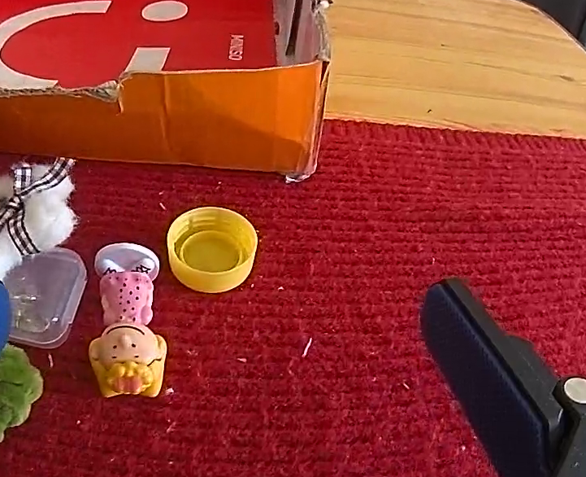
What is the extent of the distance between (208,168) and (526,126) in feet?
0.635

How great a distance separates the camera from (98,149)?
19.0 cm

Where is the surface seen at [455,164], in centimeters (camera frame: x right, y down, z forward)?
(7.9, -3.3, 23.3)

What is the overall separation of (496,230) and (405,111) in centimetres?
9.6

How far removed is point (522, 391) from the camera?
7.6 cm

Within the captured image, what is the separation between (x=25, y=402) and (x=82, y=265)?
50 millimetres

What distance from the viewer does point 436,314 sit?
10.8 cm

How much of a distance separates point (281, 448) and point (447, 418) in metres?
0.051

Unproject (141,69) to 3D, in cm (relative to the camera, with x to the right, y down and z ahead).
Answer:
(-8.2, -9.1, 25.2)

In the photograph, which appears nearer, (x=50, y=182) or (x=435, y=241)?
(x=50, y=182)

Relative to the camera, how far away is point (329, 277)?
17.7 centimetres

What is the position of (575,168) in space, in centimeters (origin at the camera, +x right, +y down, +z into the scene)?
(15.6, -3.0, 24.4)

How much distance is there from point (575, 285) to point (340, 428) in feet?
0.386

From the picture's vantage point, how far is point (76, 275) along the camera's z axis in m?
0.147

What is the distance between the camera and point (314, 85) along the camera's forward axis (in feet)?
0.578

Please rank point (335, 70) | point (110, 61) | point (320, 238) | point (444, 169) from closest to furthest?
point (320, 238) → point (444, 169) → point (110, 61) → point (335, 70)

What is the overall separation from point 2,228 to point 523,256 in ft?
0.632

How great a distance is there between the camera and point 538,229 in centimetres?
20.6

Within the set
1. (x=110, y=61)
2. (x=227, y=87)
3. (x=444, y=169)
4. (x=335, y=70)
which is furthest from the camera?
(x=335, y=70)

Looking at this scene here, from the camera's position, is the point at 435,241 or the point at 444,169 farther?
the point at 444,169

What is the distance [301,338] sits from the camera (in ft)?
0.520

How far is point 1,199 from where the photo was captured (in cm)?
14.6

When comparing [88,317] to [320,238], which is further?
[320,238]
